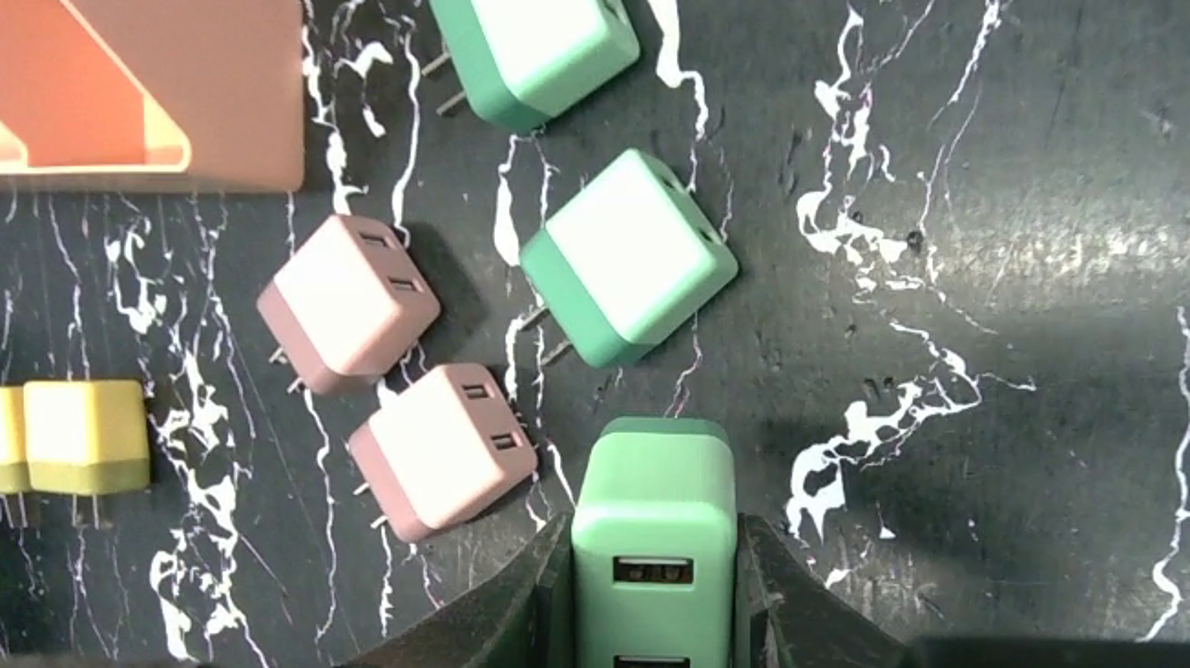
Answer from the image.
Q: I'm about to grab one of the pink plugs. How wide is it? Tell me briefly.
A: Probably around 0.051 m.
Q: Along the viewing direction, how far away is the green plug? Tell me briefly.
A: I'd estimate 0.126 m.
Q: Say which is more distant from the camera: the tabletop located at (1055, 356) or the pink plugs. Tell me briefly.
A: The pink plugs, by depth.
